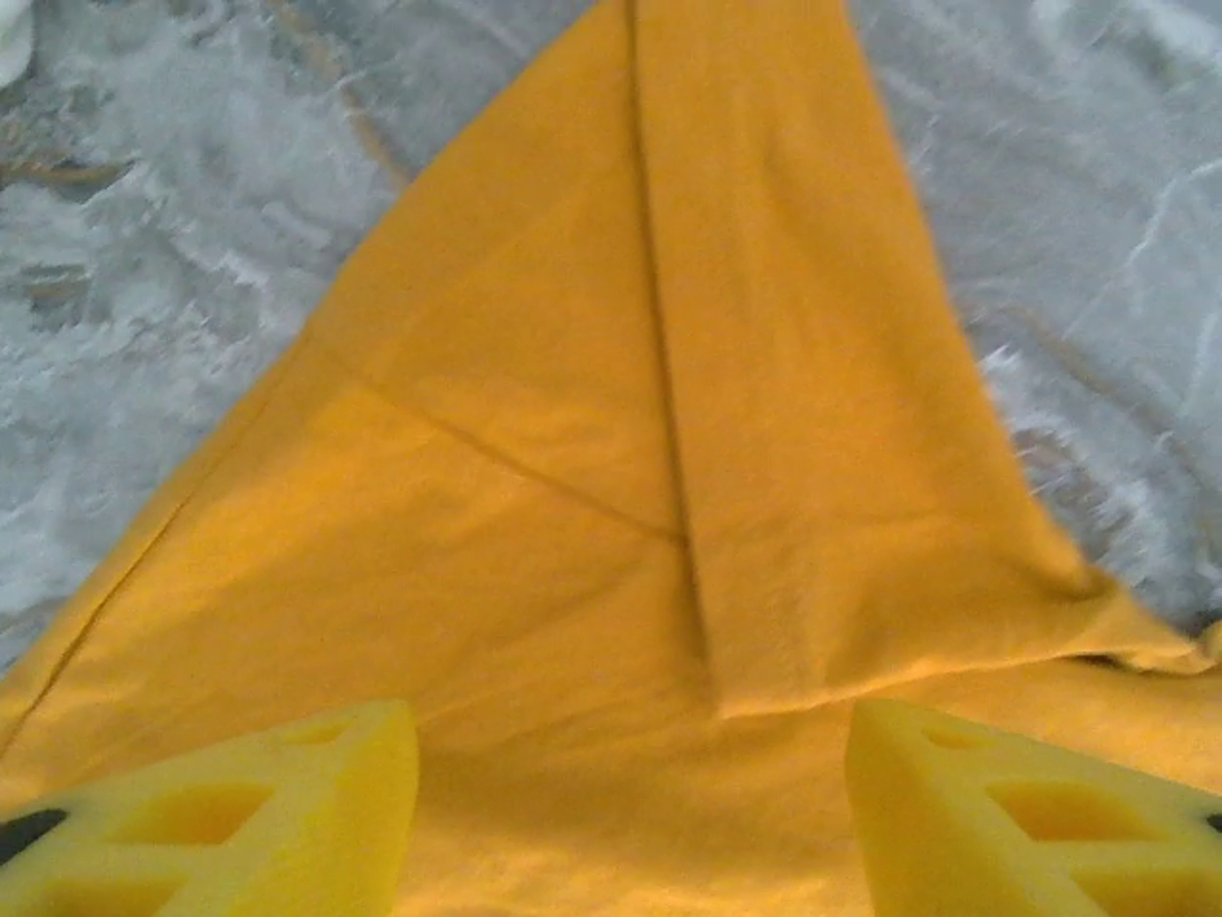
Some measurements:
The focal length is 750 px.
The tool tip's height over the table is 2.6 inches.
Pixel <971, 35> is 0.0 inches above the table.
